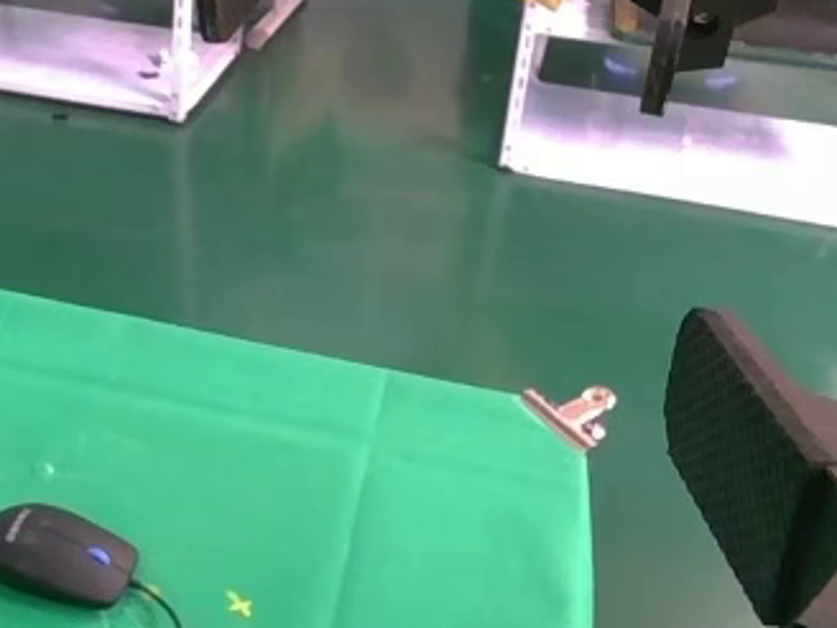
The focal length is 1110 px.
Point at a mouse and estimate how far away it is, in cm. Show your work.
Pixel: (49, 552)
Edge pixels: (42, 595), (69, 512)
Apparent span = √((69 − 42)² + (595 − 512)²) = 87 px
Actual span ≈ 5.2 cm
Distance = focal length × actual span ÷ apparent span = 1110 × 5.2 ÷ 87 = 66.3 cm
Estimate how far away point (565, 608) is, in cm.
71.3
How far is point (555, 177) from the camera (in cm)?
257.7
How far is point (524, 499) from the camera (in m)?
0.792
